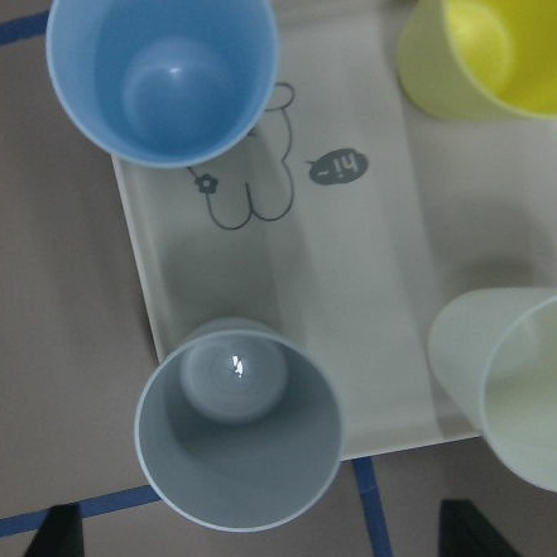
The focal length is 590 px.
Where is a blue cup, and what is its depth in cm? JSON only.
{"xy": [164, 81], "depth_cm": 26.8}
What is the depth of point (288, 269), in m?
0.286
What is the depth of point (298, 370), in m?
0.261
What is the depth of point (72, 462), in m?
0.303
